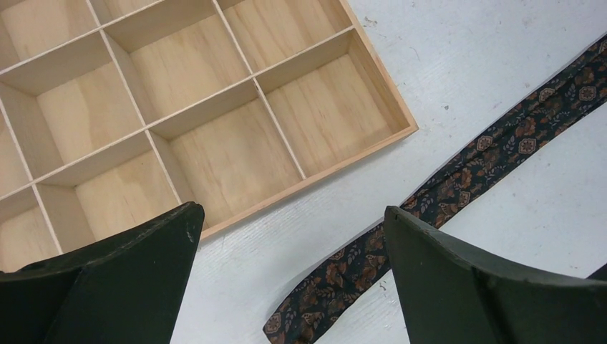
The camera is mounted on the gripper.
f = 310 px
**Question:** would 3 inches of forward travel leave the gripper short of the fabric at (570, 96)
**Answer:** yes

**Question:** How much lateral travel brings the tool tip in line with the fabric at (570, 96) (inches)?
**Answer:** right 11.5

